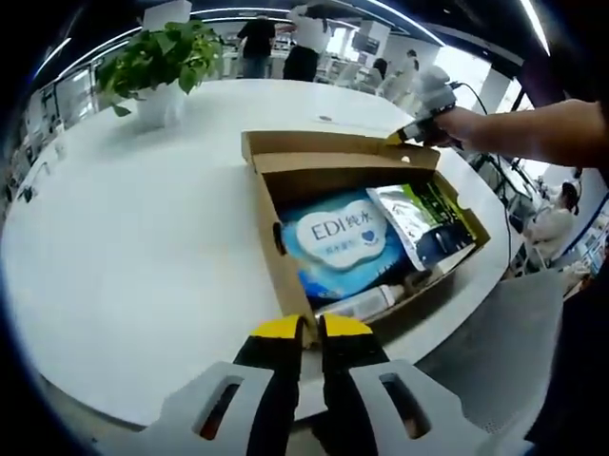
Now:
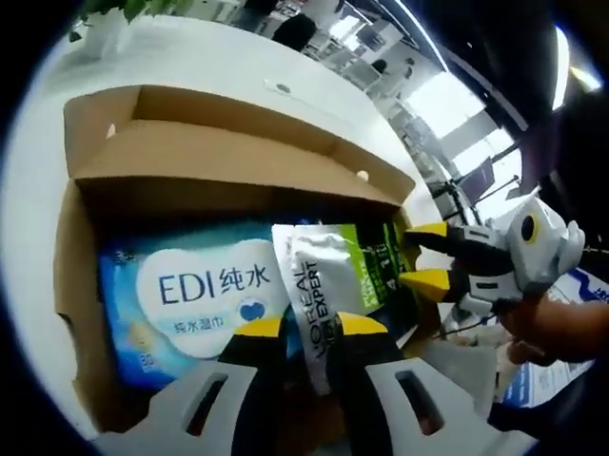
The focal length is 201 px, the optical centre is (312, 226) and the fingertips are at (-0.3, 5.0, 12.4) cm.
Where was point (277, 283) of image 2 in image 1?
[377, 219]
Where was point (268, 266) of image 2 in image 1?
[369, 211]
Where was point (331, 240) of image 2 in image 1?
[398, 192]
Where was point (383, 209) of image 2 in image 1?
[425, 173]
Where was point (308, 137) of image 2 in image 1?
[360, 144]
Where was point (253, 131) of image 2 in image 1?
[325, 150]
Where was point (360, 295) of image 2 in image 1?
[425, 218]
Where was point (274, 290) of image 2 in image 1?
[376, 223]
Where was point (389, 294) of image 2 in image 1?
[444, 219]
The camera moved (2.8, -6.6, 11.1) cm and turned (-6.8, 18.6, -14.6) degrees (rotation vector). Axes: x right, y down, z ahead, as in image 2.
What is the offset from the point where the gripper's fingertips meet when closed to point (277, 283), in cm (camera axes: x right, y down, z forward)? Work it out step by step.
Same point in image 1: (377, 219)
Lens distortion: small
Corrected for the turn = (377, 219) rotated by (6.8, -18.6, 14.6) degrees = (313, 204)
Disparity in y = 204 - 283 = -79 px
Pixels from centre = 204 - 226 = -22 px
Depth = (focal length × move down - pixels from centre × move ahead) / disparity = (201 × (-6.6) - (-22) × 11.1) / (-79) = (-1326.6 - (-244.2)) / (-79) = -1082.4 / (-79) = 13.7 cm
Right of the camera ≈ -2.5 cm
Down from the camera ≈ 4.1 cm
Offset = (right, down, depth) - fingertips = (-2.5, 4.1, 13.7) - (-0.3, 5.0, 12.4) = (-2.2, -0.9, 1.3) cm
Between the fingers? maybe
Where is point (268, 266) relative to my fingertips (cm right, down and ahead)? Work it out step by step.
Same point in image 1: (369, 211)
Lens distortion: small
Corrected for the turn = (369, 211) rotated by (6.8, -18.6, 14.6) degrees = (308, 194)
Disparity in y = 194 - 266 = -72 px
Pixels from centre = 194 - 226 = -32 px
Depth = (focal length × move down - pixels from centre × move ahead) / disparity = (201 × (-6.6) - (-32) × 11.1) / (-72) = (-1326.6 - (-355.2)) / (-72) = -971.4 / (-72) = 13.5 cm
Right of the camera = (x - centre x) × depth / focal length = (268 - 312) × 13.5 / 201 = -3.0 cm
Down from the camera = (y - centre y) × depth / focal length = (266 - 226) × 13.5 / 201 = 2.7 cm
Offset = (right, down, depth) - fingertips = (-3.0, 2.7, 13.5) - (-0.3, 5.0, 12.4) = (-2.7, -2.3, 1.1) cm
Between the fingers? no
